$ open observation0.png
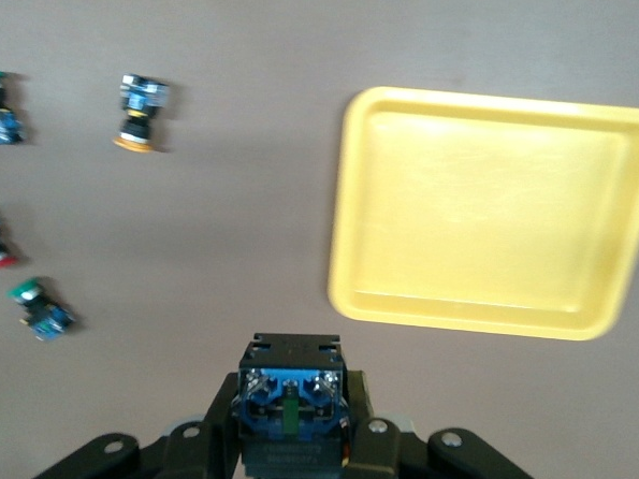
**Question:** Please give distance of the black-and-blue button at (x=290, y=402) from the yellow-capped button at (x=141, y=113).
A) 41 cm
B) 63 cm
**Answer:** A

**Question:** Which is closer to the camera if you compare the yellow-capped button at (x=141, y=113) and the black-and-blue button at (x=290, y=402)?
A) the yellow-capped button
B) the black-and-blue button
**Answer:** B

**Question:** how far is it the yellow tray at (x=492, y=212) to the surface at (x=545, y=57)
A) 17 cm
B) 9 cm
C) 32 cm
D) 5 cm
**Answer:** A

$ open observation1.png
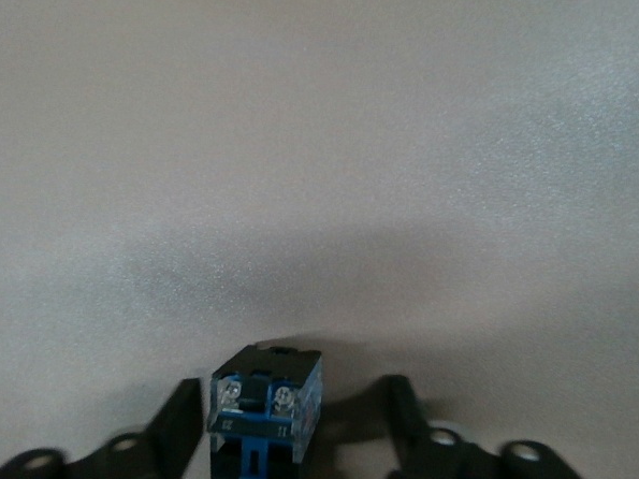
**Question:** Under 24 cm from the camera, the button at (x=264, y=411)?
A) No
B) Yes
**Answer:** B

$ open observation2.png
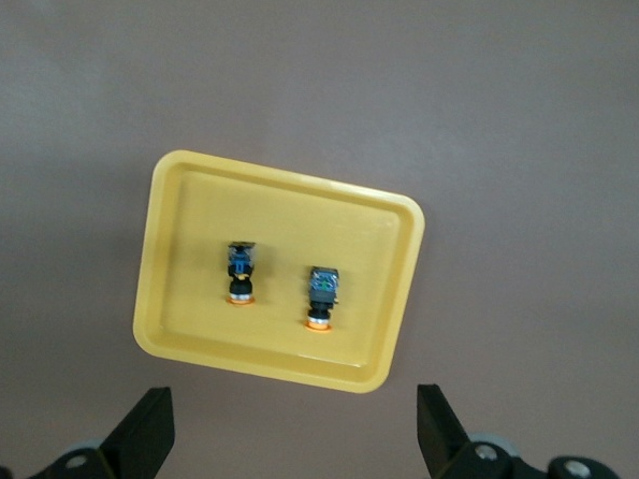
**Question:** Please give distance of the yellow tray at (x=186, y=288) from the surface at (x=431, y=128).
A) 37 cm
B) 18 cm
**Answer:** A

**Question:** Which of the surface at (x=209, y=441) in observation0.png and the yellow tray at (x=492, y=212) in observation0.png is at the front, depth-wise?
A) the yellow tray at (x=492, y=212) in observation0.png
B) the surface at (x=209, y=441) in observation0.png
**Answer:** B

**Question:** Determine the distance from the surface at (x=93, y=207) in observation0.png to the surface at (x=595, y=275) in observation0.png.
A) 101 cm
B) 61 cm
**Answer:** B

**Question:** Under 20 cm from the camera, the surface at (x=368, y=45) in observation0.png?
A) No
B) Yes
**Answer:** A

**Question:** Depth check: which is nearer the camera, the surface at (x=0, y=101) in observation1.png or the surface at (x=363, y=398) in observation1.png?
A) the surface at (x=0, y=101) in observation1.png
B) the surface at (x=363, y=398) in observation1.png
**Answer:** B

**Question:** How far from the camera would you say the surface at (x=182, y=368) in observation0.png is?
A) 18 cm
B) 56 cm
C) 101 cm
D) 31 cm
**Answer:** B

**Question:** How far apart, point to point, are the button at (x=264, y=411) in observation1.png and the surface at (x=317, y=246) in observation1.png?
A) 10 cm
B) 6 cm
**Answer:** B

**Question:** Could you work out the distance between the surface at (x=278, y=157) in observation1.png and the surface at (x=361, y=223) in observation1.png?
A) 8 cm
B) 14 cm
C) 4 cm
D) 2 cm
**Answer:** C

